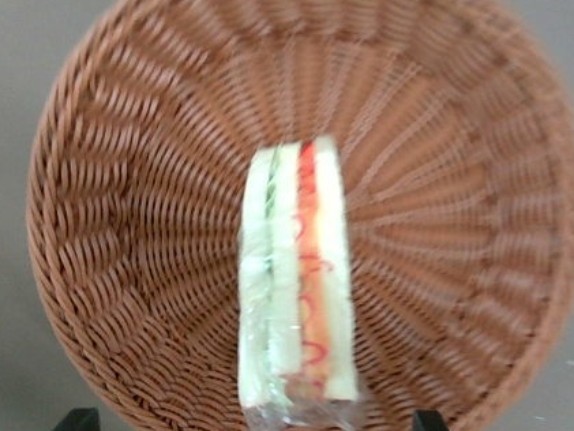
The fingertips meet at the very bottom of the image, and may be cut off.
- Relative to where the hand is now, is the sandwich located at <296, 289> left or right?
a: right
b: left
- a
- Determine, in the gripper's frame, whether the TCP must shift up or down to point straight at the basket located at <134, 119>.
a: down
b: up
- b
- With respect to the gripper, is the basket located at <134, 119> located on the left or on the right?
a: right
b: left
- b
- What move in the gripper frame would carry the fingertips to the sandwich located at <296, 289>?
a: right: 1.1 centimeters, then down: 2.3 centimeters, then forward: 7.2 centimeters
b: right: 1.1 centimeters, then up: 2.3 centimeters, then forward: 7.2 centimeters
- b
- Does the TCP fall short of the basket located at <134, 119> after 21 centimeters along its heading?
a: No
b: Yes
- a
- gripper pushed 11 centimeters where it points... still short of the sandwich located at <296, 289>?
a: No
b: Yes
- a
